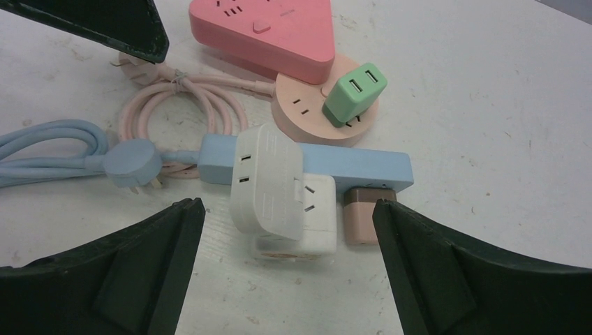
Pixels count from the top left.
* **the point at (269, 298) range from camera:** 9.3in
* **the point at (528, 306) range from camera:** 2.2in
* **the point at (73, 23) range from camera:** 4.5in
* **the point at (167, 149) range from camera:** 10.4in
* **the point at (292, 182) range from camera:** 7.4in
